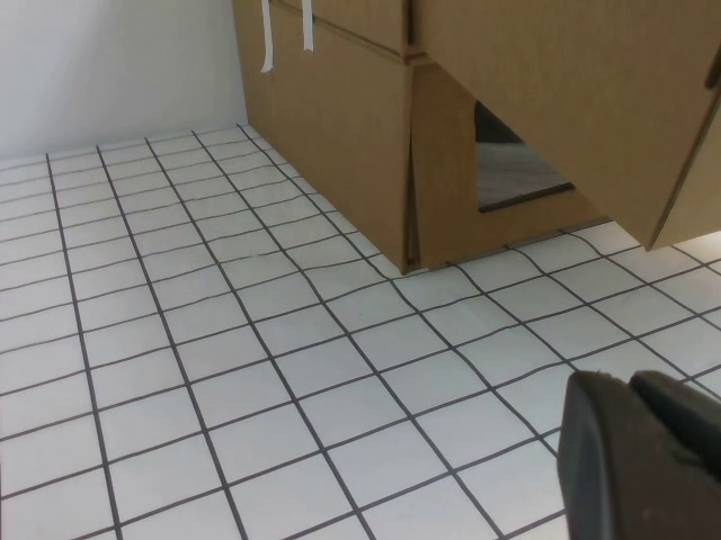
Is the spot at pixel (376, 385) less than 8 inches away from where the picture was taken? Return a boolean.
False
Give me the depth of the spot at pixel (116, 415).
About 13.8 inches.
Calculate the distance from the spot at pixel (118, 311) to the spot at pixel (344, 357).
About 5.9 inches.
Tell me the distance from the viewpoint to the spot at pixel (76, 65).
About 24.6 inches.
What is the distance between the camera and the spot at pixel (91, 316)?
About 16.7 inches.
